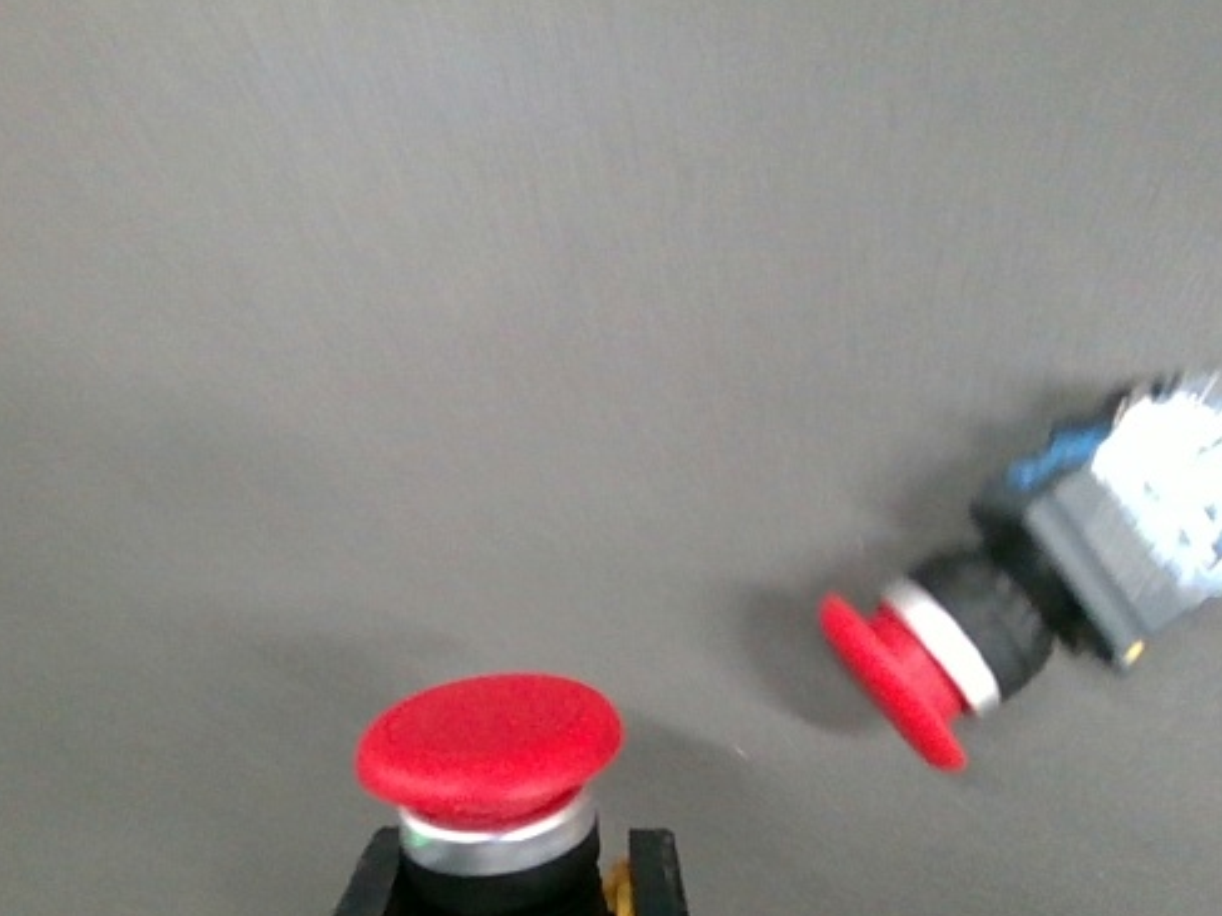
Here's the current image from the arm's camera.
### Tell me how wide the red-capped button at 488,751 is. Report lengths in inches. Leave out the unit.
1.5

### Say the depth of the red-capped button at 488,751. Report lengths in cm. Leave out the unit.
14.3

